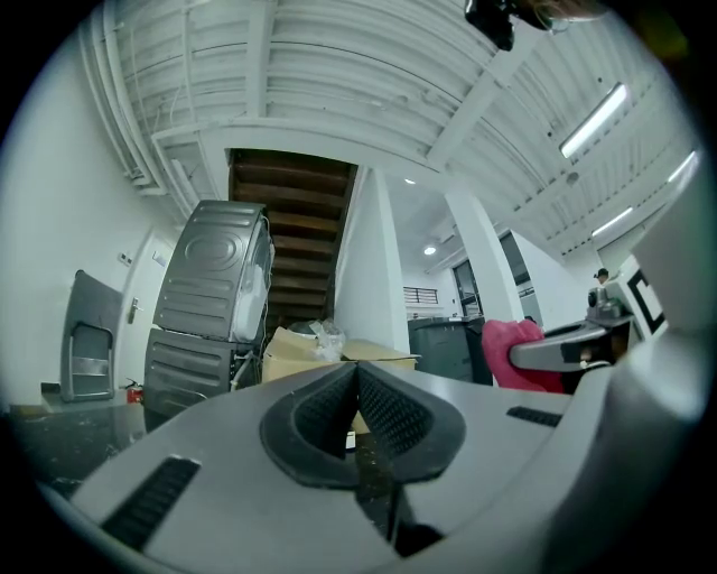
pixel (213, 269) distance from lens (millimeters) = 731
depth of pixel (473, 260) (millimeters) = 1280
distance camera to pixel (290, 256) (millimeters) = 2044
closer: pixel (490, 317) or pixel (290, 191) = pixel (490, 317)
